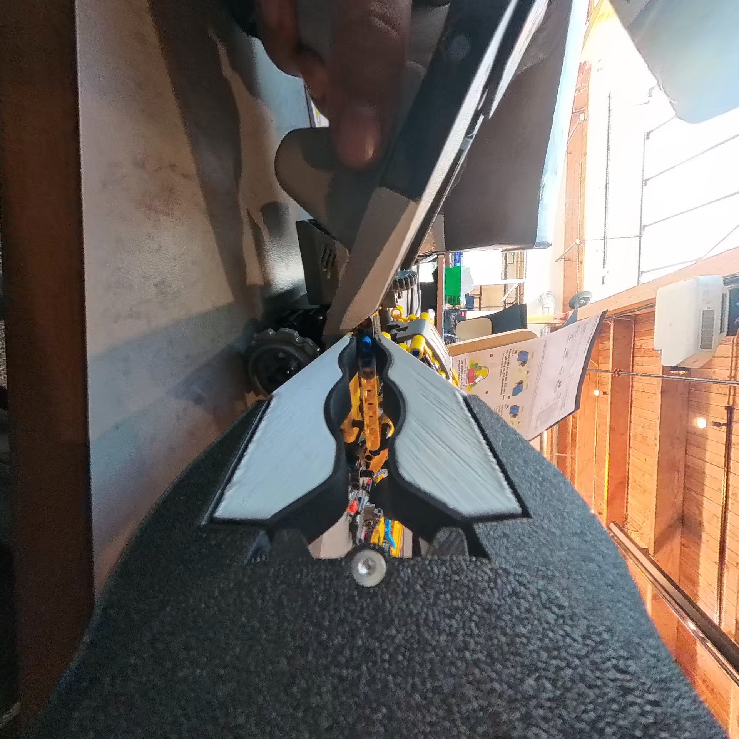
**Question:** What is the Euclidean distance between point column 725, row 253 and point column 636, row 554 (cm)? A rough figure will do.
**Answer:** 363

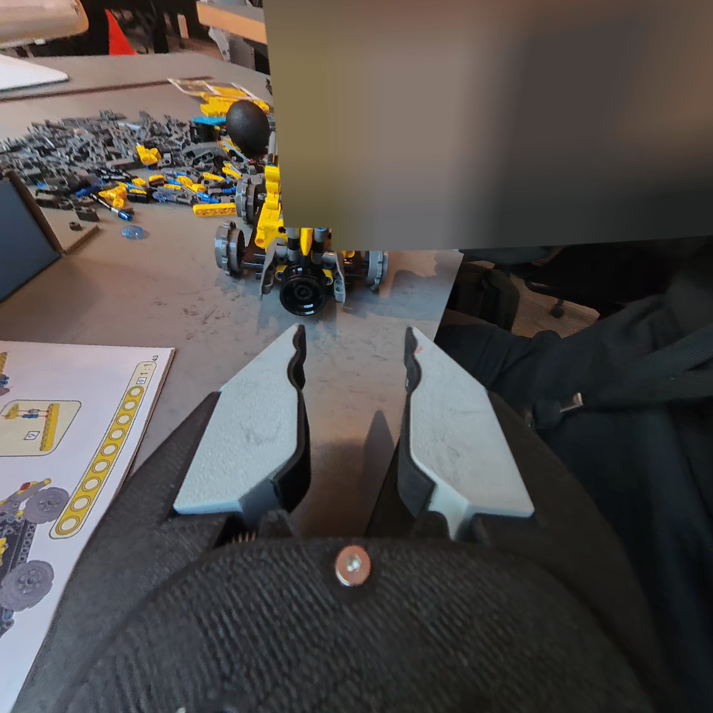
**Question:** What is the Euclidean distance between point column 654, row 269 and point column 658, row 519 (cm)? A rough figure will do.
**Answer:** 24

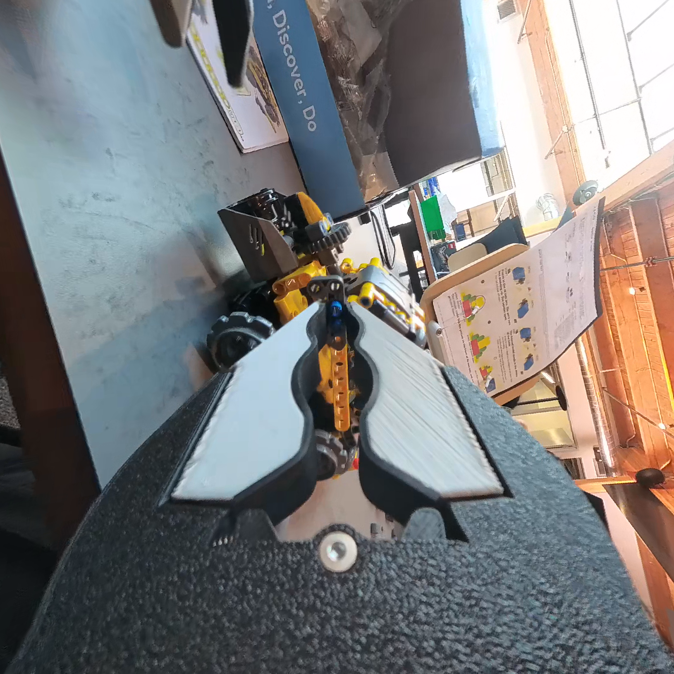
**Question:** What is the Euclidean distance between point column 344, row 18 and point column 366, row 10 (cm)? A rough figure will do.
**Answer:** 4

